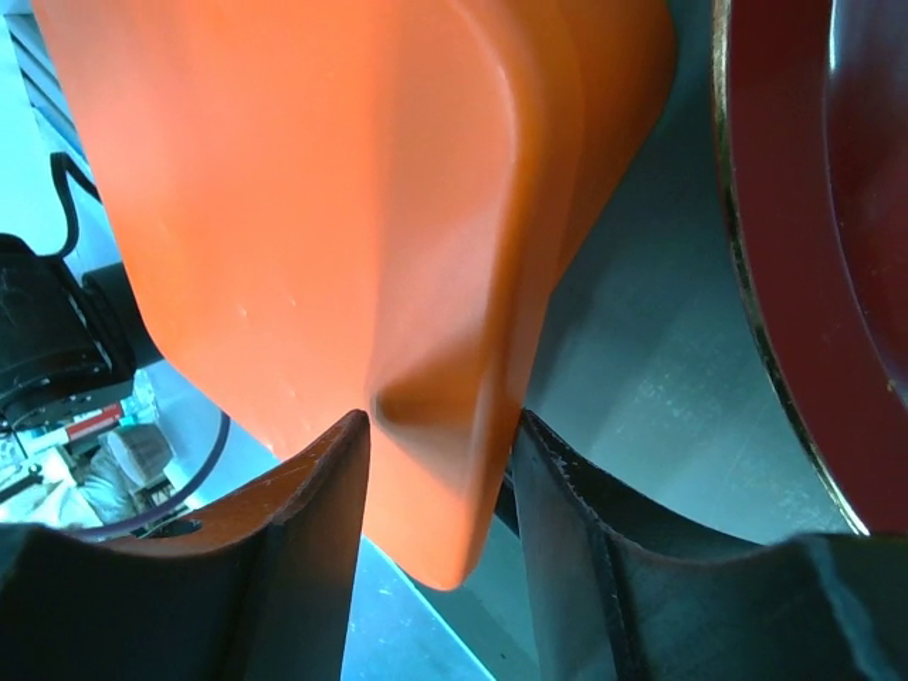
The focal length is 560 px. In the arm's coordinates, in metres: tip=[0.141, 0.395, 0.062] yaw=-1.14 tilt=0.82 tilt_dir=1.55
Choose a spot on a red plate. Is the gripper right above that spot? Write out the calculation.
Red plate: pixel (809, 71)
Where the gripper would land: (440, 420)
Gap right in the picture ≈ 0.054 m
Gap up in the picture ≈ 0.086 m
Picture right, in the arm's axes = (cos(yaw), sin(yaw)) = (cos(-1.14), sin(-1.14)) = (0.418, -0.909)
Picture up, in the arm's axes = (-sin(yaw), cos(yaw)) = (0.909, 0.418)
Move = gap right × picture right + gap up × picture up = 0.054 × (0.418, -0.909) + 0.086 × (0.909, 0.418) = (0.101, -0.013) m
New position = tip + move = (0.141, 0.395) + (0.101, -0.013) = (0.242, 0.382) m
Length of the move = √(0.101² + (-0.013)²) = 0.102 m
Lined up (within 0.02 m)? 0.102 ≥ 0.02, so no
